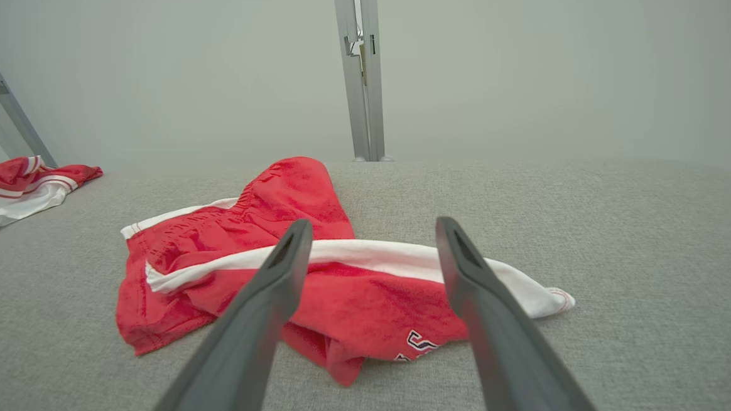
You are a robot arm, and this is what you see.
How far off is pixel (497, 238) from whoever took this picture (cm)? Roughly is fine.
~27 cm.
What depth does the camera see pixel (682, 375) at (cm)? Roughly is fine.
~17 cm.
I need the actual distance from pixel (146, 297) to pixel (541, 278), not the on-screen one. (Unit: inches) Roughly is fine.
~11 in.
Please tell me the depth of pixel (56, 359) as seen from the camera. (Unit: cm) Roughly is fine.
~21 cm.
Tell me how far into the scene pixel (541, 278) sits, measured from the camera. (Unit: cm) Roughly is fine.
~23 cm.
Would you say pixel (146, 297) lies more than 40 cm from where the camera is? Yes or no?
No.
